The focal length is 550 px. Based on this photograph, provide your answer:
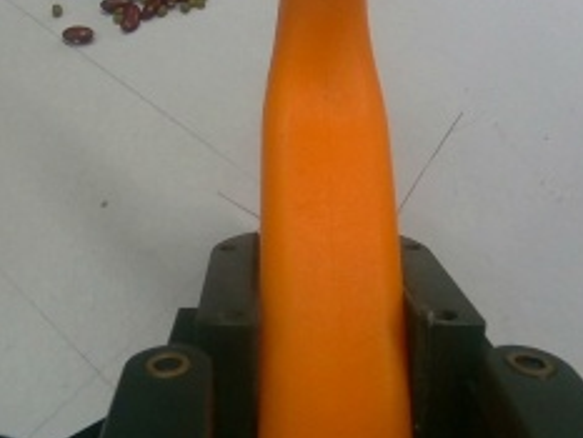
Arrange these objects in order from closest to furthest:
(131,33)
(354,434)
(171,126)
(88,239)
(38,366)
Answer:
(354,434), (38,366), (88,239), (171,126), (131,33)

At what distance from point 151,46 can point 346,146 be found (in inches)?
7.50

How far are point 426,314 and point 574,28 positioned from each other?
24.2 cm

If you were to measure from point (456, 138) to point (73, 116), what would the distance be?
163 millimetres

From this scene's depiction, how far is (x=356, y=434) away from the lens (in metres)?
0.075

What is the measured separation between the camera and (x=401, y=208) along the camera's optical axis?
21.2cm

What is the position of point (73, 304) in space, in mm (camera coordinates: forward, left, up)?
(190, 78, -30)

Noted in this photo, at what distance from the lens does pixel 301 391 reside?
0.254ft

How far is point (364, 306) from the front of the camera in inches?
3.28

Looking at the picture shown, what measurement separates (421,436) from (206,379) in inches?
1.31

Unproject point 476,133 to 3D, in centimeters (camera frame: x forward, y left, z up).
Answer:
(23.2, -7.7, 3.5)

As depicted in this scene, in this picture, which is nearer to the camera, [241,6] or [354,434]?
[354,434]

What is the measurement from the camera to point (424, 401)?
0.253ft

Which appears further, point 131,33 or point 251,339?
point 131,33

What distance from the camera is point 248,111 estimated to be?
9.31 inches

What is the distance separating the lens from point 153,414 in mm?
60

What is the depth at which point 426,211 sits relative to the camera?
21.2cm

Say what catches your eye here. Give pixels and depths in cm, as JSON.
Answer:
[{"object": "handle", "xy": [326, 198], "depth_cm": 9.1}]
